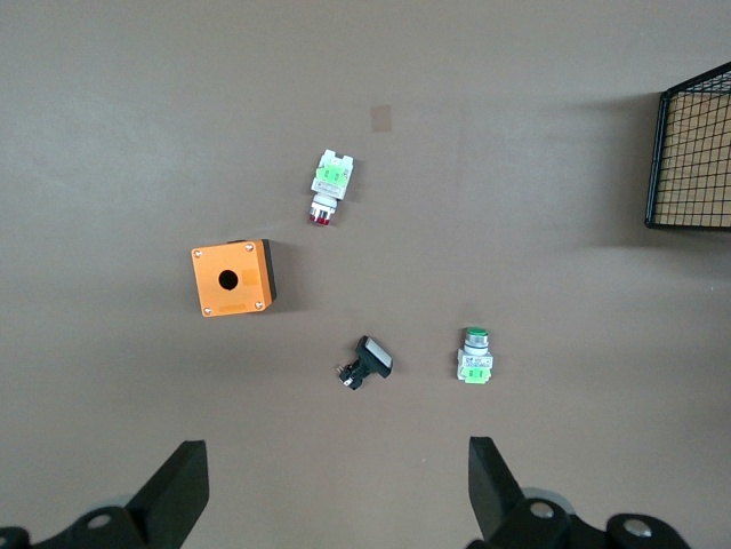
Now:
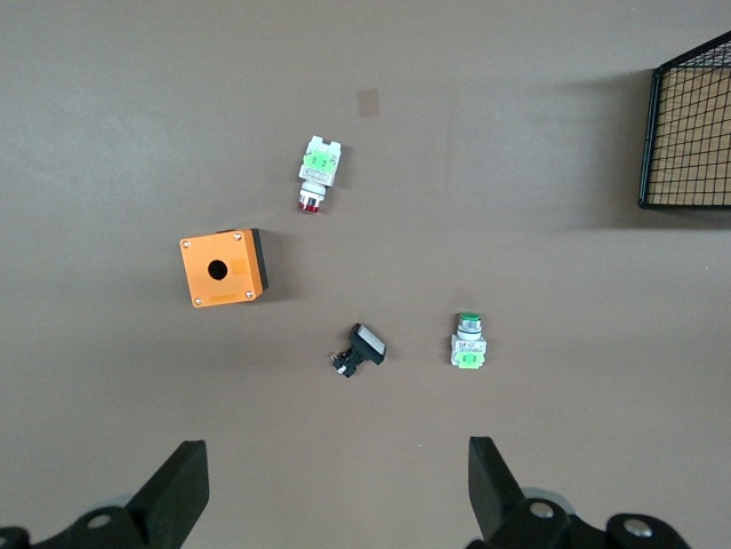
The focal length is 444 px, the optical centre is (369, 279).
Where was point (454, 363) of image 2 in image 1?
[460, 377]
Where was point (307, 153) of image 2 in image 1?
[320, 167]
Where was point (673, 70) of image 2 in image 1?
[680, 94]
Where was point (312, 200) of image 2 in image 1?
[323, 213]
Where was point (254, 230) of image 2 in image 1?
[264, 241]
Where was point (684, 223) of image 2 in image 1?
[690, 243]
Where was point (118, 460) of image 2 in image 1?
[119, 468]
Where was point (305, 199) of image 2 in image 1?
[316, 212]
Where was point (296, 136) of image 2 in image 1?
[309, 149]
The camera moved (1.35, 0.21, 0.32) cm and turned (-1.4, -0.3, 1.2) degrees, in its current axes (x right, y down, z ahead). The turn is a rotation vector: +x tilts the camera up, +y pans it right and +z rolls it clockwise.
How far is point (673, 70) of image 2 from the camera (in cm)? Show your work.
Match in image 1: (680, 94)
Lens distortion: small
Without the rotation = (680, 94) rotated by (1.4, 0.3, -1.2) degrees = (683, 74)
Parallax in x = 683 - 673 = 10 px
Pixels from centre = 683 - 369 = 314 px
Depth = (focal length × move right - pixels from centre × move ahead) / parallax = (444 × 1.35 - 314 × 0.32) / 10 = (599.4 - 100.48) / 10 = 498.92 / 10 = 49.9 cm
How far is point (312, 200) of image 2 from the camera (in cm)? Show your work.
Match in image 1: (323, 213)
Lens distortion: small
Without the rotation = (323, 213) rotated by (1.4, 0.3, -1.2) degrees = (324, 203)
Parallax in x = 324 - 312 = 12 px
Pixels from centre = 324 - 369 = -45 px
Depth = (focal length × move right - pixels from centre × move ahead) / parallax = (444 × 1.35 - (-45) × 0.32) / 12 = (599.4 - (-14.4)) / 12 = 613.8 / 12 = 51.1 cm
